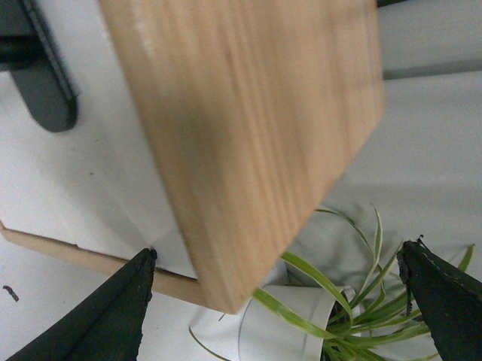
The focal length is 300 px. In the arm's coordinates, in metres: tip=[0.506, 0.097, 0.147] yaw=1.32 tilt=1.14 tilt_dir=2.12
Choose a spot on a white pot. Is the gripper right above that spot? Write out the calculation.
White pot: at (268, 338)
Going straight down, the gripper lands at: (264, 251)
Error right in the image ~ 0.286 m
Error up in the image ~ -0.124 m
Image right, in the arm's axes = (cos(yaw), sin(yaw)) = (cos(1.32), sin(1.32)) = (0.248, 0.969)
Image up, in the arm's axes = (-sin(yaw), cos(yaw)) = (-0.969, 0.248)
Move = error right * image right + error up * image up = 0.286 * (0.248, 0.969) + (-0.124) * (-0.969, 0.248) = (0.191, 0.246) m
Goal = tip + move = (0.506, 0.097) + (0.191, 0.246) = (0.697, 0.343) m
Length of the move = sqrt(0.191**2 + 0.246**2) = 0.311 m
Lined up (within 0.02 m)? 0.311 >= 0.02, so no
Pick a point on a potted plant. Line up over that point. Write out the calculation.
Potted plant: at (337, 321)
Going straight down, the gripper lands at: (264, 251)
Error right in the image ~ 0.340 m
Error up in the image ~ -0.103 m
Image right, in the arm's axes = (cos(yaw), sin(yaw)) = (cos(1.32), sin(1.32)) = (0.248, 0.969)
Image up, in the arm's axes = (-sin(yaw), cos(yaw)) = (-0.969, 0.248)
Move = error right * image right + error up * image up = 0.340 * (0.248, 0.969) + (-0.103) * (-0.969, 0.248) = (0.184, 0.304) m
Goal = tip + move = (0.506, 0.097) + (0.184, 0.304) = (0.690, 0.401) m
Length of the move = sqrt(0.184**2 + 0.304**2) = 0.355 m
Lined up already (within 0.02 m)? 0.355 >= 0.02, so no
